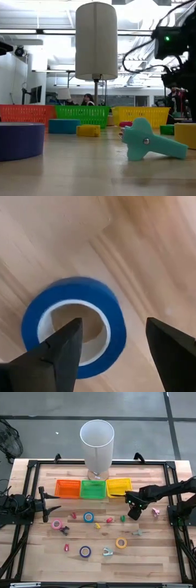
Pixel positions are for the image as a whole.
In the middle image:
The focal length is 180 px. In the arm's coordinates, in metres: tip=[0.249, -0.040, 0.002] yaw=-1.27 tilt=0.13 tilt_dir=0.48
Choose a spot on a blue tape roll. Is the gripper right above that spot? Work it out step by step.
Blue tape roll: at (114, 326)
Going straight down, the gripper lands at: (117, 323)
Offset right in the image ≈ -0.002 m
Offset up in the image ≈ 0.001 m
Image right, in the arm's axes = (cos(yaw), sin(yaw)) = (cos(-1.27), sin(-1.27)) = (0.296, -0.955)
Image up, in the arm's axes = (-sin(yaw), cos(yaw)) = (0.955, 0.296)
Move = offset right · image right + offset up · image up = -0.002 · (0.296, -0.955) + 0.001 · (0.955, 0.296) = (0.000, 0.002) m
Target = tip + move = (0.249, -0.040) + (0.000, 0.002) = (0.249, -0.038) m
Distance to move = √(0.000² + 0.002²) = 0.002 m
Lined up (within 0.02 m)? 0.002 < 0.02, so yes
